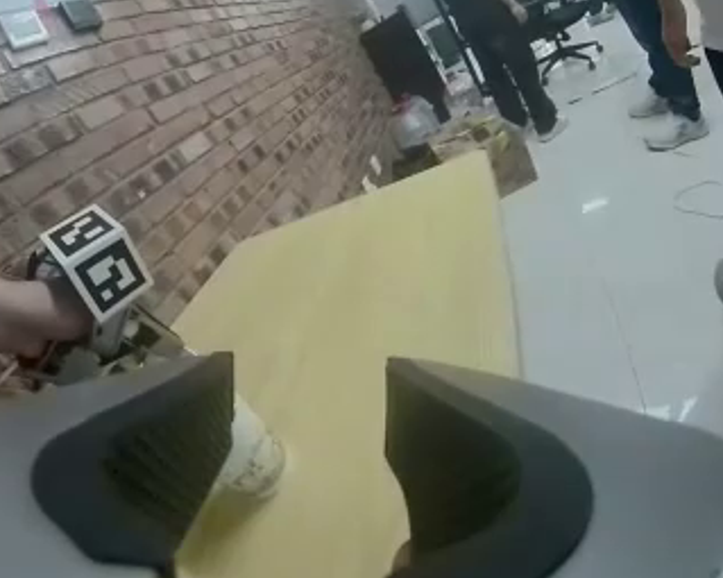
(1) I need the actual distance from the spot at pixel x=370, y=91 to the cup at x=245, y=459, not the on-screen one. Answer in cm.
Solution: 225.5
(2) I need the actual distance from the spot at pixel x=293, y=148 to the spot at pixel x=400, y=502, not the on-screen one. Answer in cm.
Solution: 113.0
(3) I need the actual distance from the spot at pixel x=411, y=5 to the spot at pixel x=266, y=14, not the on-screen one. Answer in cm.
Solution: 216.6
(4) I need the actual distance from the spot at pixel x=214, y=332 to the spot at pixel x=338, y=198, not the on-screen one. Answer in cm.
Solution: 92.1
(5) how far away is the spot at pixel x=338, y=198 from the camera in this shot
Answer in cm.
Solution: 134.0
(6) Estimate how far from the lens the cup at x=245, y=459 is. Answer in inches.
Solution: 9.8
